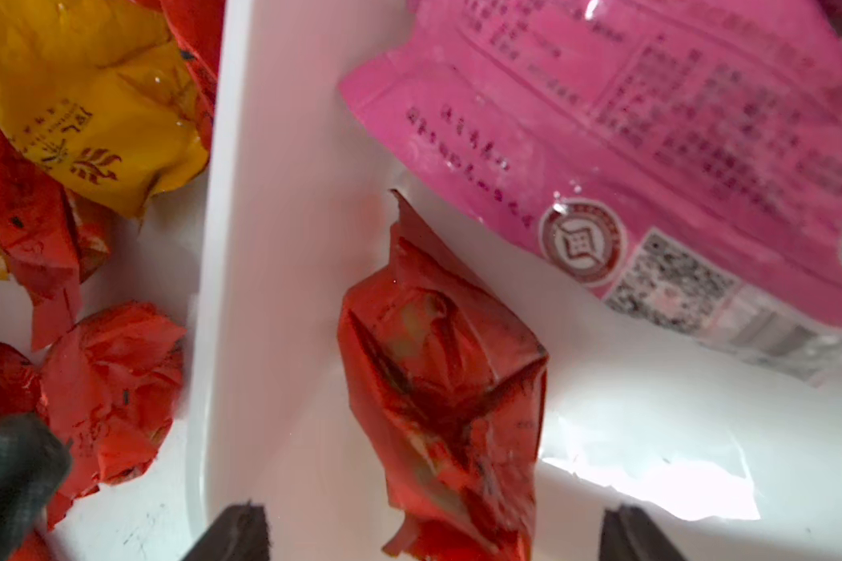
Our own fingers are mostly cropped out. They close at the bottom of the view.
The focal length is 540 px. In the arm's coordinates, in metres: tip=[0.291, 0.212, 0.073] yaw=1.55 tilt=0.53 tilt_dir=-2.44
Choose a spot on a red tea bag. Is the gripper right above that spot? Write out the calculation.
Red tea bag: pixel (445, 361)
Spot straight below the gripper: (491, 472)
Offset right in the image ≈ -0.012 m
Offset up in the image ≈ 0.020 m
Image right, in the arm's axes = (cos(yaw), sin(yaw)) = (cos(1.55), sin(1.55)) = (0.021, 1.000)
Image up, in the arm's axes = (-sin(yaw), cos(yaw)) = (-1.000, 0.021)
Move = offset right · image right + offset up · image up = -0.012 · (0.021, 1.000) + 0.020 · (-1.000, 0.021) = (-0.020, -0.012) m
Target = tip + move = (0.291, 0.212) + (-0.020, -0.012) = (0.271, 0.200) m
Distance to move = √((-0.020)² + (-0.012)²) = 0.023 m
Lined up (within 0.02 m)? 0.023 ≥ 0.02, so no
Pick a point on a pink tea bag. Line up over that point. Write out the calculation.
Pink tea bag: pixel (776, 187)
Spot straight below the gripper: (491, 472)
Offset right in the image ≈ 0.050 m
Offset up in the image ≈ 0.058 m
Image right, in the arm's axes = (cos(yaw), sin(yaw)) = (cos(1.55), sin(1.55)) = (0.021, 1.000)
Image up, in the arm's axes = (-sin(yaw), cos(yaw)) = (-1.000, 0.021)
Move = offset right · image right + offset up · image up = 0.050 · (0.021, 1.000) + 0.058 · (-1.000, 0.021) = (-0.057, 0.051) m
Target = tip + move = (0.291, 0.212) + (-0.057, 0.051) = (0.234, 0.263) m
Distance to move = √((-0.057)² + 0.051²) = 0.076 m
Already lined up (within 0.02 m)? 0.076 ≥ 0.02, so no
